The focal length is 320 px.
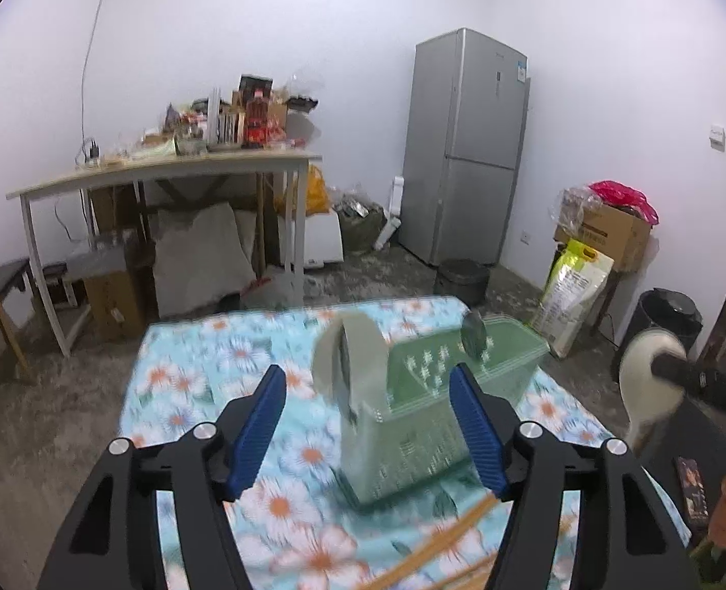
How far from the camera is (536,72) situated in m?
1.574

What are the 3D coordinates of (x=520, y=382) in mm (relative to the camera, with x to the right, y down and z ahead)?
(140, 79, 248)

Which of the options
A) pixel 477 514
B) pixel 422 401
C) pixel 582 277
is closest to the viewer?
pixel 422 401

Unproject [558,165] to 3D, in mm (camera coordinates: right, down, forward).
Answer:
(1282, -850, 1651)

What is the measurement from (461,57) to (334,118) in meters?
0.981

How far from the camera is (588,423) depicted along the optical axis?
31.4cm

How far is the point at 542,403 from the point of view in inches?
13.72

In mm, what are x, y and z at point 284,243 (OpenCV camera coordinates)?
(-447, -293, 1723)

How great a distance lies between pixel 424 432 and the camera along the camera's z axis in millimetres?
203

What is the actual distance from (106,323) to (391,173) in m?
2.104

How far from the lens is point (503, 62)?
147.9 cm

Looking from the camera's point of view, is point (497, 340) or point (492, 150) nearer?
point (497, 340)

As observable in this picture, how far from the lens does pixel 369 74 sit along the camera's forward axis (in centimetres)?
186.7

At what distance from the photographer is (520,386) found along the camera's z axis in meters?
0.252

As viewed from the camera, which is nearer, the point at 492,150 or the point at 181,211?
the point at 181,211

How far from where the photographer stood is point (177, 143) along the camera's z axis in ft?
3.105

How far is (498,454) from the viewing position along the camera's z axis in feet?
0.224

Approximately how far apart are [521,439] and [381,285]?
1721 mm

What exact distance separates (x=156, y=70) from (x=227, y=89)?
22.96 inches

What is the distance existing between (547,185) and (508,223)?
470 millimetres

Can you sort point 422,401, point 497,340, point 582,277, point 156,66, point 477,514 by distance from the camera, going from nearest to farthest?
point 422,401 → point 477,514 → point 497,340 → point 582,277 → point 156,66

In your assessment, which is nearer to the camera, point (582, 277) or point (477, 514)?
point (477, 514)

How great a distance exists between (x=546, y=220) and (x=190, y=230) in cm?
212.7
